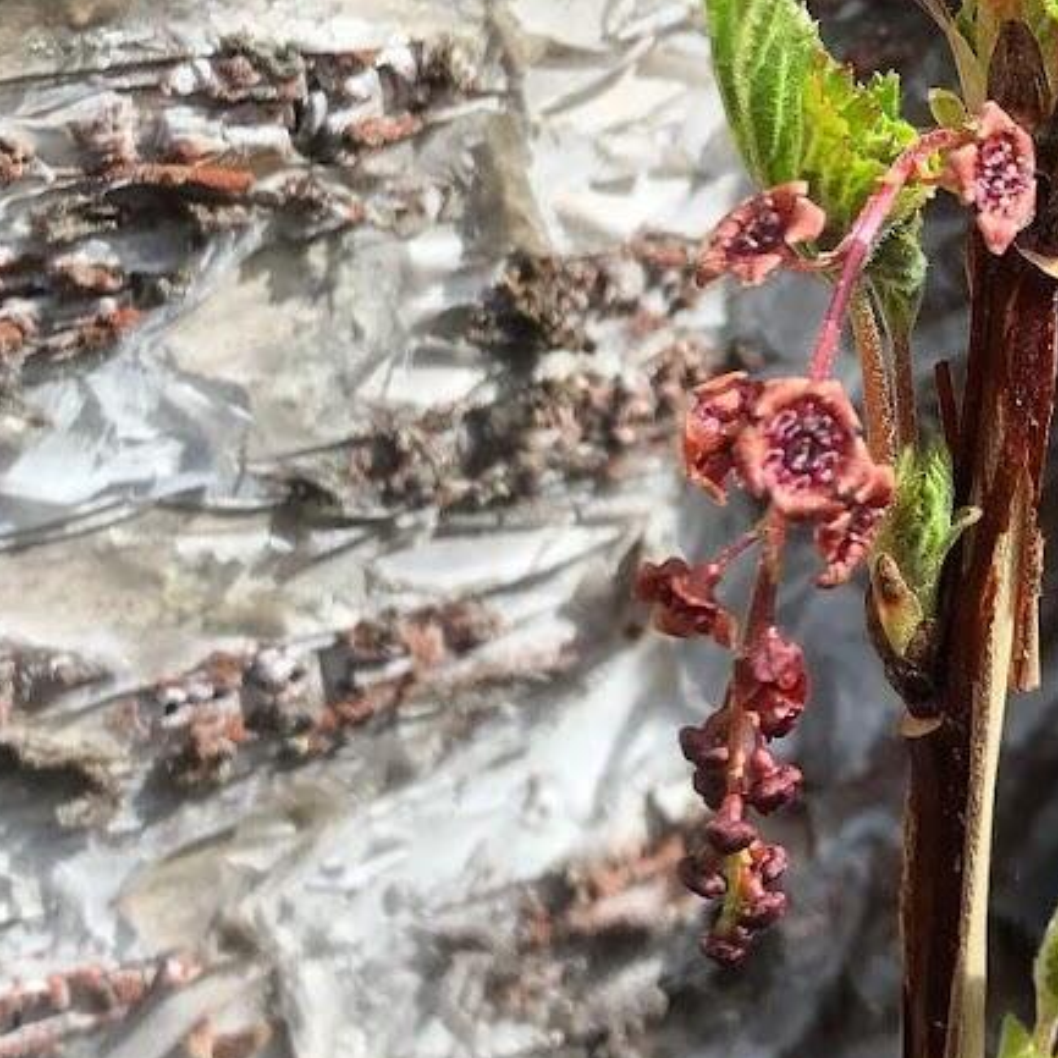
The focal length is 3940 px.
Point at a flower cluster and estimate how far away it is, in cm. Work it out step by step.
Pixel: (792, 502)
Edges: (707, 949), (922, 135)
Apparent span = √((922 - 707)² + (949 - 135)²) = 842 px
Actual span ≈ 4.3 cm
Depth = focal length × actual span / apparent span = 3940 × 4.3 / 842 = 20.1 cm
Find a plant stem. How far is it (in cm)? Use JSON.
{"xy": [959, 1003], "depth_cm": 22.8}
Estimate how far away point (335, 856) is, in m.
0.268
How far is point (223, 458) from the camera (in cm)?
25.6
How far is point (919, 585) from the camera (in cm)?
21.7
